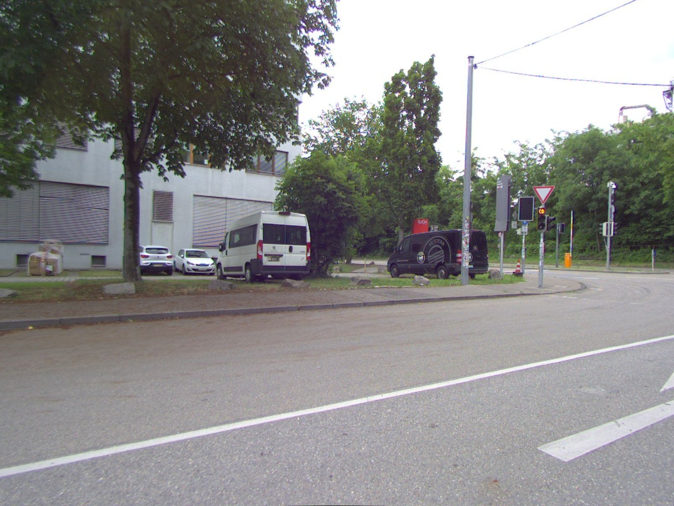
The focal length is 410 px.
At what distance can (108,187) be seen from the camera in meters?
25.6

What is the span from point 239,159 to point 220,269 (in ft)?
16.4

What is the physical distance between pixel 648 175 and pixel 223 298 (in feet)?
135

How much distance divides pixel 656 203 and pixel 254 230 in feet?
124

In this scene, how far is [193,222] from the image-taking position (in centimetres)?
2844

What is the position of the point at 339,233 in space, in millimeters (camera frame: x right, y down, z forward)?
(123, -860, 19277)

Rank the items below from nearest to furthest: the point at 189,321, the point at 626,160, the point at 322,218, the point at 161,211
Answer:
the point at 189,321 < the point at 322,218 < the point at 161,211 < the point at 626,160

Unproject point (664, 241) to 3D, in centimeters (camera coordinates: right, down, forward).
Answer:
(2824, -92, 3570)

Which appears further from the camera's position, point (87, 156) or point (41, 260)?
point (87, 156)

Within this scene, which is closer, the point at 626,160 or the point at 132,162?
the point at 132,162

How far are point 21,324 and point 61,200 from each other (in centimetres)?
2032

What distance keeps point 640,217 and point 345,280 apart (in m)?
33.9

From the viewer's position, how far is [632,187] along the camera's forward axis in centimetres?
3848

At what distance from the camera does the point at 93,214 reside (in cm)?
2535

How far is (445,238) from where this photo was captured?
758 inches

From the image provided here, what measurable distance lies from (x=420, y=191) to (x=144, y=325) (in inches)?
895

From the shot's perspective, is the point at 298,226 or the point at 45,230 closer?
the point at 298,226

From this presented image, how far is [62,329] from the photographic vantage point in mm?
7308

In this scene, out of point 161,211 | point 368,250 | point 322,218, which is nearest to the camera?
point 322,218

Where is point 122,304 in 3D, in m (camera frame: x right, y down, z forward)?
(-4.80, 1.11, 9.29)

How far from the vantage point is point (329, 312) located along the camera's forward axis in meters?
9.91

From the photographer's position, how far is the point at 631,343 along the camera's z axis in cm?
683

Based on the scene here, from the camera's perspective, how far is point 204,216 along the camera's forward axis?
94.6ft
